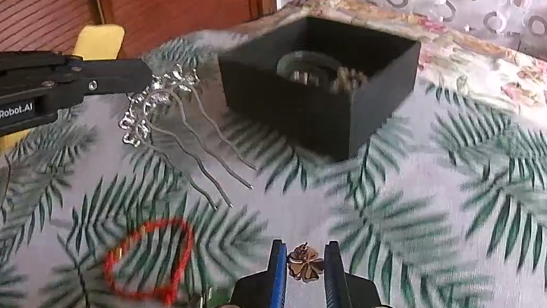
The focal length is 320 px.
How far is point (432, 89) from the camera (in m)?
0.304
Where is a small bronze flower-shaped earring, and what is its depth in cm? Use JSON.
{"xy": [305, 263], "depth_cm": 12.3}
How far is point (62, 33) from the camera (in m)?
0.646
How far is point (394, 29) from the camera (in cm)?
116.8
